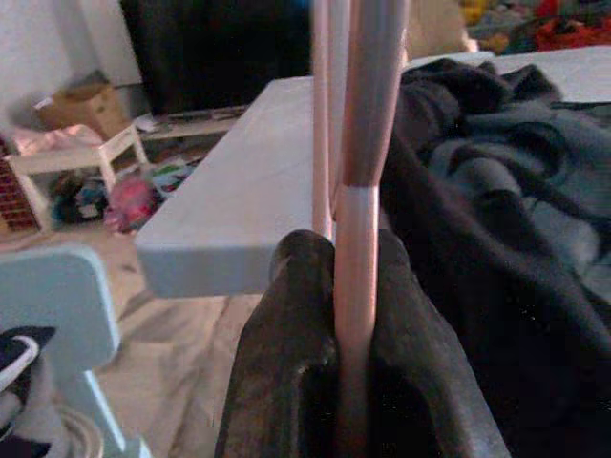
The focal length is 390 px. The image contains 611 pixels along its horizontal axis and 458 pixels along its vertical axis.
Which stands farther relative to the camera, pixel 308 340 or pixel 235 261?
pixel 235 261

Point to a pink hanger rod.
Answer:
[361,144]

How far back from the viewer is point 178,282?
0.258 metres

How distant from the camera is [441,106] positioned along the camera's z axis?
0.301 m

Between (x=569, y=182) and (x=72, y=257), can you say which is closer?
(x=569, y=182)

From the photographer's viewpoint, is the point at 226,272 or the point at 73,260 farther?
the point at 73,260

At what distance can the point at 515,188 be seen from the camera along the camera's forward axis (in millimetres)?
215

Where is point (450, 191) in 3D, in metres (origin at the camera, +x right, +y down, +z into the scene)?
(0.081, -0.021, 0.218)

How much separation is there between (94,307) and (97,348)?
0.069 meters

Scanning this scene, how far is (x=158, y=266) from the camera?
25.3 cm

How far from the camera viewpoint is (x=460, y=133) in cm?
30.7

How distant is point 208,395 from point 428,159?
3.145ft

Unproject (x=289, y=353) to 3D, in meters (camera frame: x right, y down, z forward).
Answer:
(-0.002, 0.018, 0.057)

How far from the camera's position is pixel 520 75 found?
0.391 m

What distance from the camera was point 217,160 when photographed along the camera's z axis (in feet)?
1.290

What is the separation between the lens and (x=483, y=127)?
0.296 meters

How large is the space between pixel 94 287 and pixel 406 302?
0.523 meters
